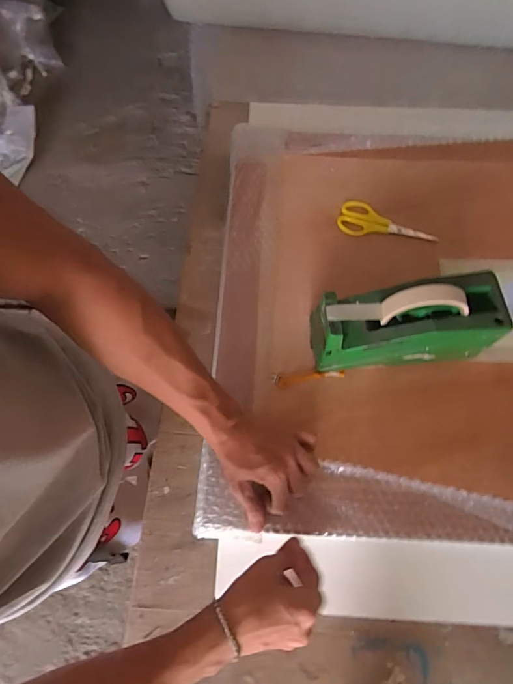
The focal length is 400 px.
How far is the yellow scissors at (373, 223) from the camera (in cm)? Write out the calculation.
Edges: (340, 230), (435, 237)
Real size across the view ≈ 13.7 cm
Size in pixels = √((435 − 340)² + (237 − 230)²) = 95 px
Depth = focal length × real size / size in pixels = 400 × 13.7 / 95 = 57.7 cm
